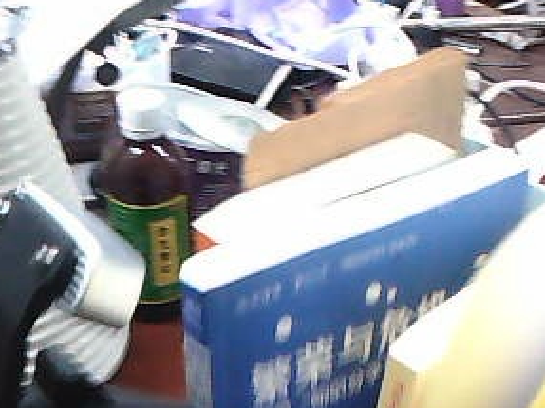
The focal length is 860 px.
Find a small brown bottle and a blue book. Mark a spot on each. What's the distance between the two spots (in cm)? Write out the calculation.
Small brown bottle: at (143, 171), depth ~ 59.6 cm
Blue book: at (295, 310), depth ~ 33.9 cm
Offset in the image plane ~ 10.2 cm
Depth offset = 59.6 - 33.9 = 25.7 cm
Straight-line distance = sqrt(offset in the image plane**2 + depth offset**2) = sqrt(10.2**2 + 25.7**2) = 27.7 cm
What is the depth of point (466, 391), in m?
0.26
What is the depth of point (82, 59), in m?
0.68
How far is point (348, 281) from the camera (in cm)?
34.9
